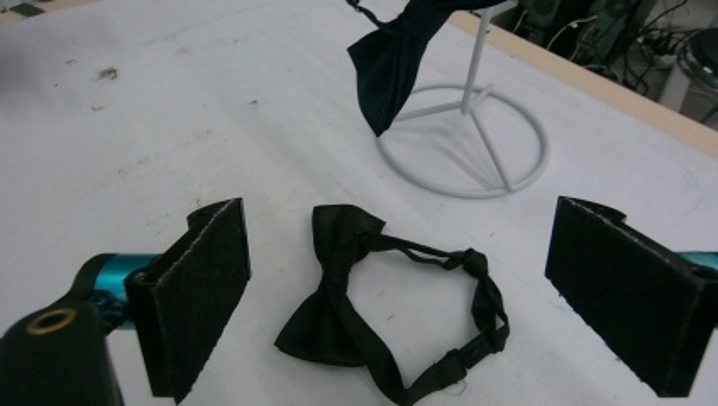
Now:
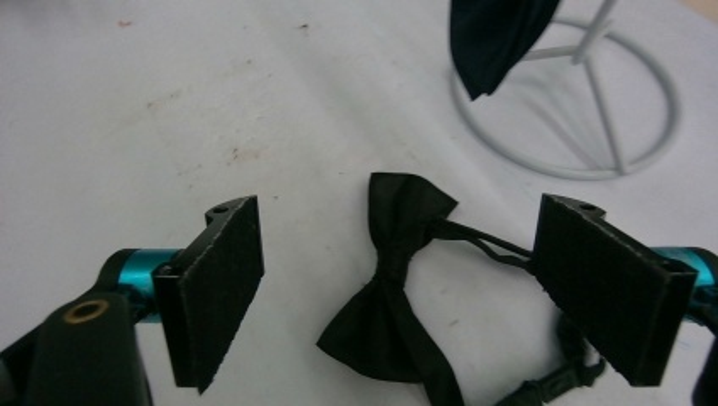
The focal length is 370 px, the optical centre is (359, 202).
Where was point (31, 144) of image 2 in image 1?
[6, 211]
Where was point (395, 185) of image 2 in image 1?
[334, 212]
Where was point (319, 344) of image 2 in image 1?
[276, 344]
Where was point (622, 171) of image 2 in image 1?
[510, 189]
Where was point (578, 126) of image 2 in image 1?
[475, 159]
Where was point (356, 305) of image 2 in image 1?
[306, 307]
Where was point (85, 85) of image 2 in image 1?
[60, 159]
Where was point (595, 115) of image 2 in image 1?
[487, 151]
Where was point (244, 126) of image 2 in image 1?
[205, 181]
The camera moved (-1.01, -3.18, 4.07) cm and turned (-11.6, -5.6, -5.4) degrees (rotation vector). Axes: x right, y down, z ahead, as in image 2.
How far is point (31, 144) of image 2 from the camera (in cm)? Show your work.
In image 1: (6, 211)
Lens distortion: small
Without the rotation = (6, 211) rotated by (11.6, 5.6, 5.4) degrees = (66, 108)
Disparity in y = 108 − 144 = -36 px
Pixels from centre = 108 − 202 = -94 px
Depth = (focal length × move down − pixels from centre × move ahead) ÷ disparity = (370 × (-3.18) − (-94) × 4.07) ÷ (-36) = (-1176.6 − (-382.58)) ÷ (-36) = -794.02 ÷ (-36) = 22.1 cm
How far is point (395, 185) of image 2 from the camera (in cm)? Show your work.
In image 1: (334, 212)
Lens distortion: small
Without the rotation = (334, 212) rotated by (11.6, 5.6, 5.4) degrees = (373, 136)
Disparity in y = 136 − 185 = -49 px
Pixels from centre = 136 − 202 = -66 px
Depth = (focal length × move down − pixels from centre × move ahead) ÷ disparity = (370 × (-3.18) − (-66) × 4.07) ÷ (-49) = (-1176.6 − (-268.62)) ÷ (-49) = -907.98 ÷ (-49) = 18.5 cm
